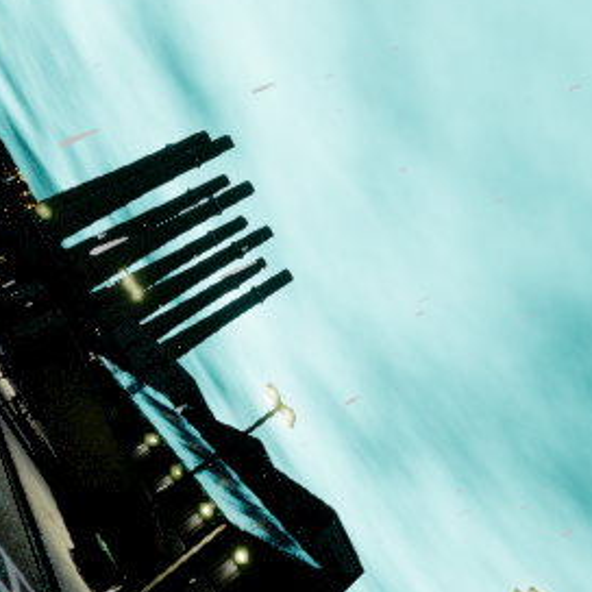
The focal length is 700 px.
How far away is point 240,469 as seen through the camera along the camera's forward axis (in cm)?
4822

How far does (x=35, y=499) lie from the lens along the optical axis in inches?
1244

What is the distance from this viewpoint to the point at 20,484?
3011 centimetres

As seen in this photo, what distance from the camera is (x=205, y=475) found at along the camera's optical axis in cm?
4139

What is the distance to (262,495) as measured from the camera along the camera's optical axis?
45.4 m

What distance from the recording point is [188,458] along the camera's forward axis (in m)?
42.6

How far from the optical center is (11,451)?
1300 inches

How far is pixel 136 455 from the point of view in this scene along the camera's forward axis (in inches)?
2137

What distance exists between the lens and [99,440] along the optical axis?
40.4 m

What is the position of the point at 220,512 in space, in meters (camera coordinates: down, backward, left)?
(9.40, -36.09, 2.86)
